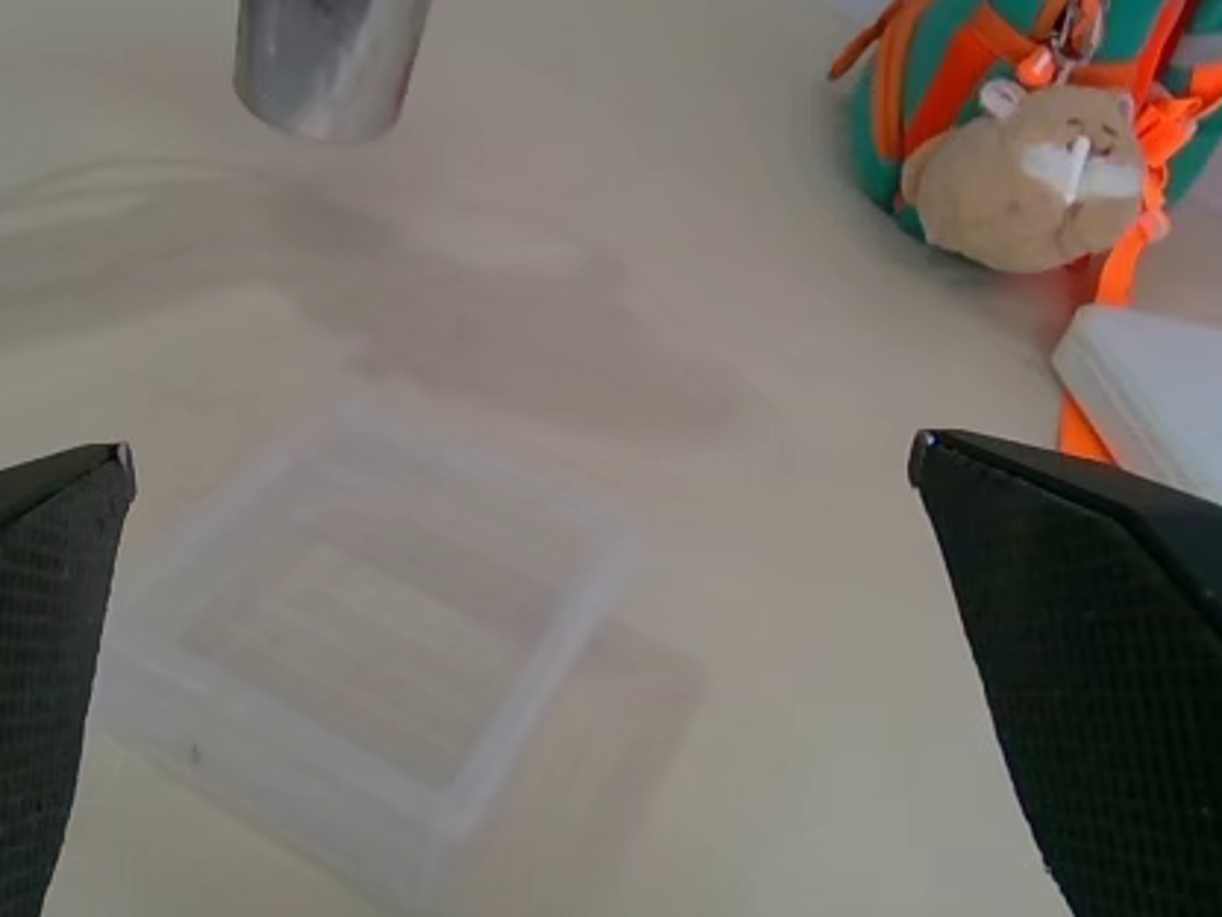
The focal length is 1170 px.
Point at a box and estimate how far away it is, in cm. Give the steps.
Location: (383, 653)
Endpoints: (191, 524), (533, 729)
Span in pixels = √((533 - 191)² + (729 - 524)²) = 399 px
Actual span ≈ 10.9 cm
Distance from the camera = focal length · actual span / span in pixels = 1170 · 10.9 / 399 = 32.0 cm
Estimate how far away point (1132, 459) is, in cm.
43.4
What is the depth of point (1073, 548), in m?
0.079
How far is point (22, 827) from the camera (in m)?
0.076
